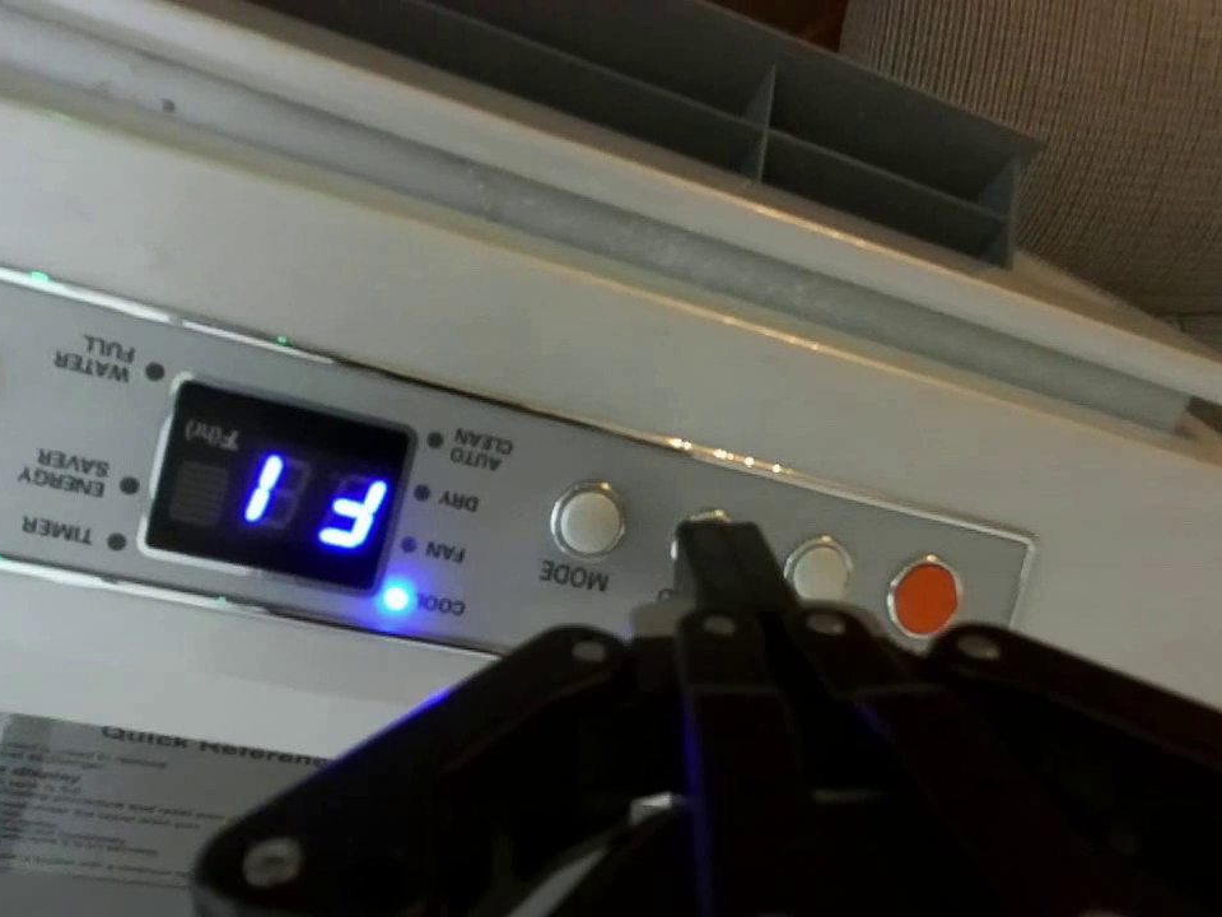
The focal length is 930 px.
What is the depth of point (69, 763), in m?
0.199
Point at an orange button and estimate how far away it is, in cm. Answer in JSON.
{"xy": [927, 587], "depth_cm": 20.2}
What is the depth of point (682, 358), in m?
0.180
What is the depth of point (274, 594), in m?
0.171
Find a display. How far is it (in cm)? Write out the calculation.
Location: (281, 473)
Edges: (159, 461), (394, 514)
Size in pixels = sqrt((394 - 159)^2 + (514 - 461)^2) = 241 px
Physical size ≈ 4.2 cm
Depth = focal length * physical size / size in pixels = 930 * 4.2 / 241 = 16.2 cm
